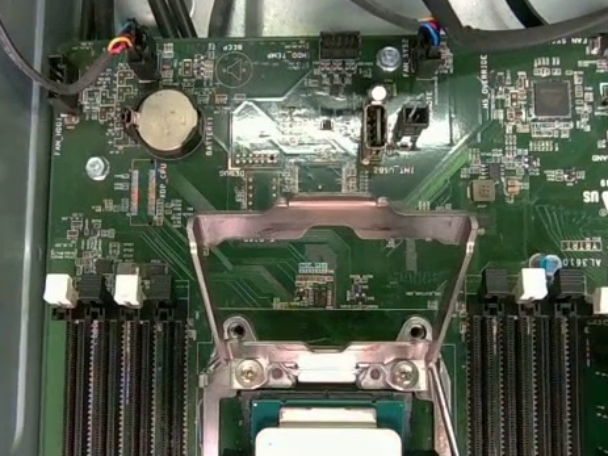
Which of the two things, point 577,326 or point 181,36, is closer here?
point 577,326

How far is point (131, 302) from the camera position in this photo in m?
0.145

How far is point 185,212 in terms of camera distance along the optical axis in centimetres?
16.7

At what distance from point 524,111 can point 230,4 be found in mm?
110

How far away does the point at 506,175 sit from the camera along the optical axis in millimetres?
166

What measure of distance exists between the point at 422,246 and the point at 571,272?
0.141 ft

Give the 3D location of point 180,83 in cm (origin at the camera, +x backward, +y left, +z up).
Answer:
(-17.4, 4.1, 4.7)

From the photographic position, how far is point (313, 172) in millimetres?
168

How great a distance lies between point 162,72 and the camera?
0.174 m

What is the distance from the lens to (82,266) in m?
0.165

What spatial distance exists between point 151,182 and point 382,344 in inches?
3.51

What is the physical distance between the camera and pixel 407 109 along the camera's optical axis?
160mm

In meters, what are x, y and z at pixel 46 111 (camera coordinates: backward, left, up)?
(-0.171, 0.084, 0.038)

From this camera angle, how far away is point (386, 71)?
6.76 inches

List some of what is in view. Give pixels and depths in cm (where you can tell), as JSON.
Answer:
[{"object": "cpu cover", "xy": [331, 222]}, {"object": "round coin battery", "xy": [170, 121], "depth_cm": 16.5}]

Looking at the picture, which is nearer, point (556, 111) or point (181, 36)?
point (556, 111)

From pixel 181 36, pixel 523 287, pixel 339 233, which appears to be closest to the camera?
pixel 523 287

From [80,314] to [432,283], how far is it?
10.8 centimetres
